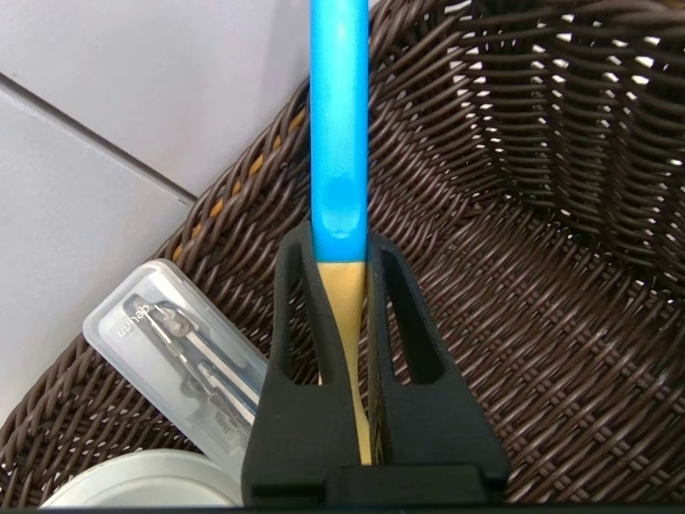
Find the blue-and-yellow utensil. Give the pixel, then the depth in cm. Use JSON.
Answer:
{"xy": [340, 143], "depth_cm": 11.7}

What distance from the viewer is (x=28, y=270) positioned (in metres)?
0.154

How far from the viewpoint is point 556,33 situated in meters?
0.136

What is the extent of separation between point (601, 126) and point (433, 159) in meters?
0.068

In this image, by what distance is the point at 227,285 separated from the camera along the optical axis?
18.1 centimetres

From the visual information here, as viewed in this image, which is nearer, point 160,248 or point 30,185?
point 30,185

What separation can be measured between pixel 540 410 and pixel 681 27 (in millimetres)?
133

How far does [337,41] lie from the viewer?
11.1cm

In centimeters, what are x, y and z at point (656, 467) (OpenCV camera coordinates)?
(10.6, 7.1, 16.3)

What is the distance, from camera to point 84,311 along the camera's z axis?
182mm

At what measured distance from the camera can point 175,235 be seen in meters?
0.164

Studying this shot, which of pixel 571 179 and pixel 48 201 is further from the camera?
pixel 571 179

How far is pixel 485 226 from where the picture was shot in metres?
0.218

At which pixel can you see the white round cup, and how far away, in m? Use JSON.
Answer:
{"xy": [147, 486], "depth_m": 0.179}

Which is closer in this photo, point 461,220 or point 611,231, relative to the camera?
point 611,231

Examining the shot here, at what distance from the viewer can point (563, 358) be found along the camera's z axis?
186 mm

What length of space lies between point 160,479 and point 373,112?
0.553 ft

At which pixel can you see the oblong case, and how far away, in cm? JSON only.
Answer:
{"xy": [185, 358], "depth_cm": 14.8}

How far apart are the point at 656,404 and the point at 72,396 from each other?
218mm

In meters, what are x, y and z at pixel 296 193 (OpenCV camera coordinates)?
(-0.018, -0.024, 0.174)
